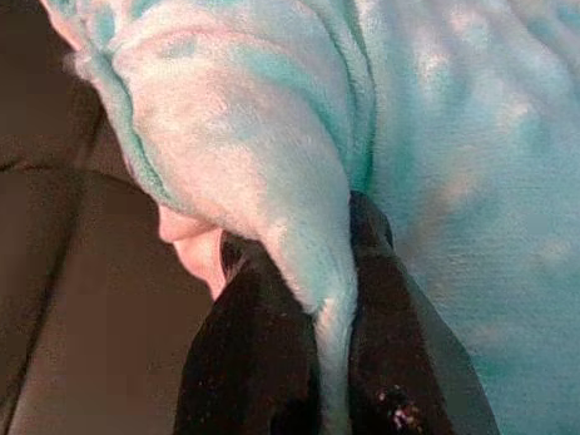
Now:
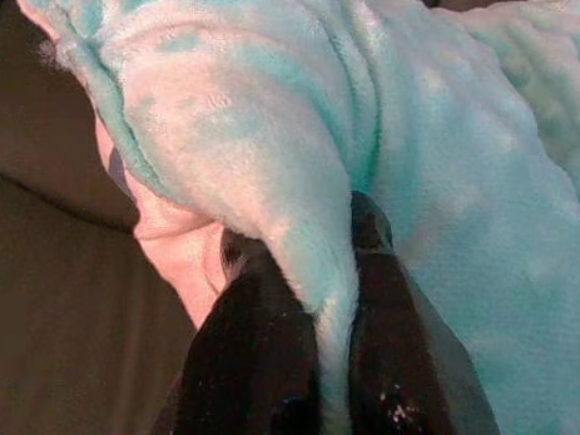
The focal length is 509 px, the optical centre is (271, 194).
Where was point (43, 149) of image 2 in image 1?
hidden
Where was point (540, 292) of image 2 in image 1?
moved
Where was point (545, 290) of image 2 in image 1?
moved
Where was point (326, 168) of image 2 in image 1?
moved
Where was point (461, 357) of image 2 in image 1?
on the gripper
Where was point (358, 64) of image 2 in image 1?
moved
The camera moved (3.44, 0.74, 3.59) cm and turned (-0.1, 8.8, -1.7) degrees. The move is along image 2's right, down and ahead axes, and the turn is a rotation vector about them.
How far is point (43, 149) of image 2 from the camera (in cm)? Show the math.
Match in image 1: hidden, so can't triangulate
Depth ≈ 44.1 cm
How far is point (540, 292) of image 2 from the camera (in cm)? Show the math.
Match in image 1: it moved, so can't triangulate
Depth ≈ 10.9 cm
